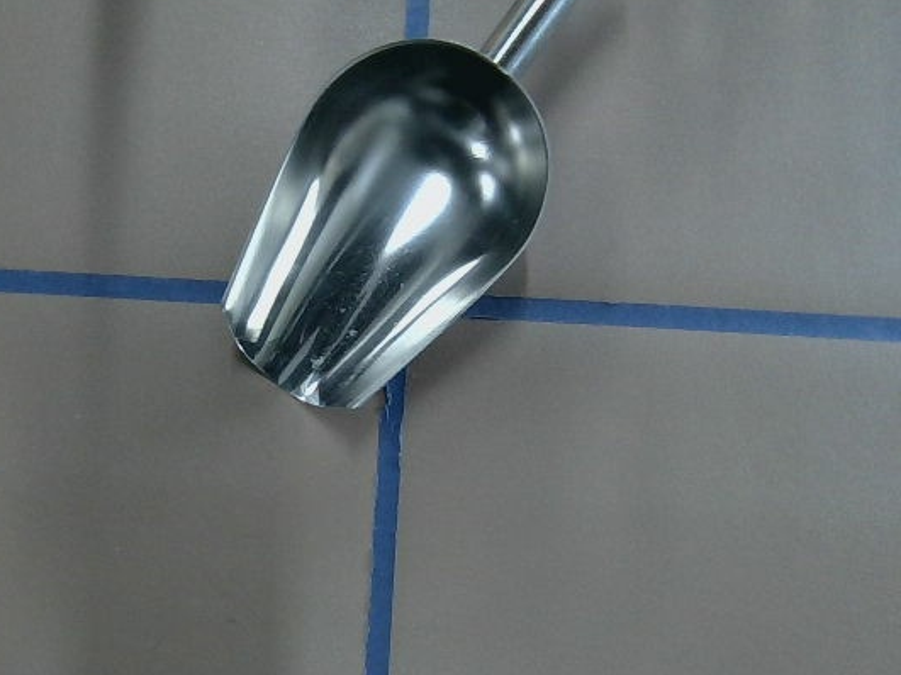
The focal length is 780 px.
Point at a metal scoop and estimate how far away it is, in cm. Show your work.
Location: (392, 223)
Endpoints: (299, 129), (531, 235)
Span in pixels = √((531 - 299)² + (235 - 129)²) = 255 px
Physical span ≈ 9.8 cm
Distance from the camera = focal length × physical span / span in pixels = 780 × 9.8 / 255 = 30.0 cm
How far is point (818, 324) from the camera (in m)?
0.33
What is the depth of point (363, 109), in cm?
30.8
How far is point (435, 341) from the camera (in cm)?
33.5
